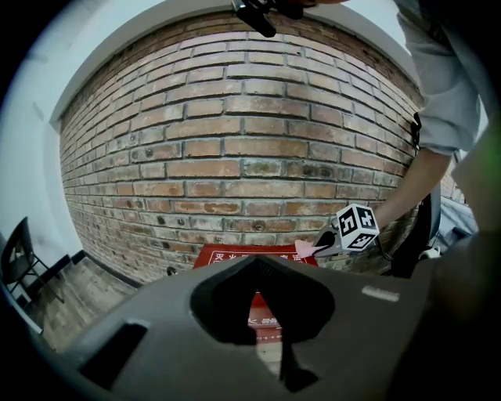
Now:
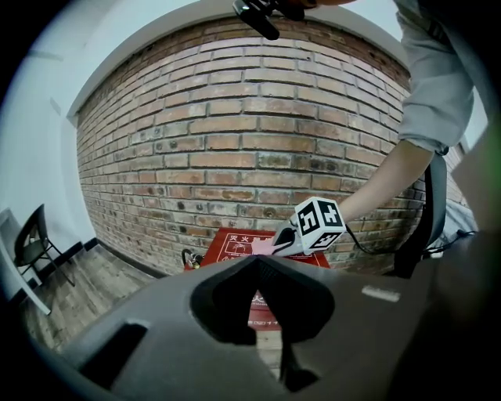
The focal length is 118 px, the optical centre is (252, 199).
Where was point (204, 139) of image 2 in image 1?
[182, 145]
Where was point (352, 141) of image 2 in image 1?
[348, 143]
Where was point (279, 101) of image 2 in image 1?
[266, 99]
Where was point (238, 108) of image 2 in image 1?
[219, 108]
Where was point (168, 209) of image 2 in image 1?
[148, 224]
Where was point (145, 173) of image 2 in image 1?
[122, 184]
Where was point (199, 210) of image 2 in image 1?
[180, 225]
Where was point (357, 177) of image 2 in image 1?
[353, 182]
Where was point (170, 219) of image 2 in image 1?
[151, 234]
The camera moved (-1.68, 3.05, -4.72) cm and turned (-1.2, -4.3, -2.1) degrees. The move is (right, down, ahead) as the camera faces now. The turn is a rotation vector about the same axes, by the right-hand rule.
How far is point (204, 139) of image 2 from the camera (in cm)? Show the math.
In image 1: (182, 145)
Lens distortion: too large to triangulate
Estimated depth ≈ 36.0 cm
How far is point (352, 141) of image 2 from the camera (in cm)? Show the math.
In image 1: (348, 143)
Lens distortion: too large to triangulate
Estimated depth ≈ 31.9 cm
